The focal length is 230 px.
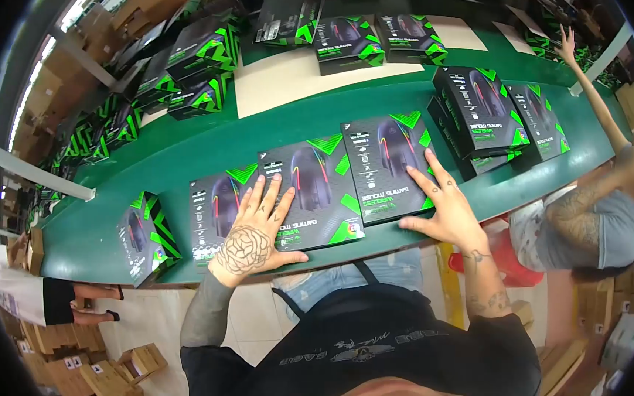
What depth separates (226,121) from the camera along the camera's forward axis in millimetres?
502

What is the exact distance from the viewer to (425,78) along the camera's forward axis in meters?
0.450

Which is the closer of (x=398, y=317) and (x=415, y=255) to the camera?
(x=398, y=317)

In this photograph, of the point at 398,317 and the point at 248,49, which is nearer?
the point at 398,317

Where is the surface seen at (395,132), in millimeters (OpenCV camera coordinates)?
(140, -118, 377)

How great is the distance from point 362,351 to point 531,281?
83.0 cm

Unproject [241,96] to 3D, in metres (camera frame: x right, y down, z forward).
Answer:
(-0.189, -0.248, 0.498)

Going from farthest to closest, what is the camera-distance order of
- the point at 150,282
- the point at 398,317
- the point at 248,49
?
the point at 248,49
the point at 150,282
the point at 398,317

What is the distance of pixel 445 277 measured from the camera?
38.88 inches

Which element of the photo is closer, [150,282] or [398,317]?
[398,317]

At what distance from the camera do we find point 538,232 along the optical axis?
1.528ft

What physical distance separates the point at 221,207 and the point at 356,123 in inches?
11.21

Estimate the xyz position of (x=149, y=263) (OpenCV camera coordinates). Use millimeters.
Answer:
(-368, 143, 378)

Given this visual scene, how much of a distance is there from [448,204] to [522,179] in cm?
28.3

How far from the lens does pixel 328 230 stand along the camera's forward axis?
35.7cm

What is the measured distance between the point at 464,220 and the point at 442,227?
1.52 inches

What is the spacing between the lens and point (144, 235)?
39.3 cm

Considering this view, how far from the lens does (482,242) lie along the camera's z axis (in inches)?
11.30

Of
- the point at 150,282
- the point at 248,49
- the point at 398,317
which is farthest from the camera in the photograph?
the point at 248,49

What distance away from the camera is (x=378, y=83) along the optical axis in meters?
0.458

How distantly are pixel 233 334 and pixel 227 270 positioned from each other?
1.022 metres

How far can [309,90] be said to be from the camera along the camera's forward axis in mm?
475

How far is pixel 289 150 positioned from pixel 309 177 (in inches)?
2.47
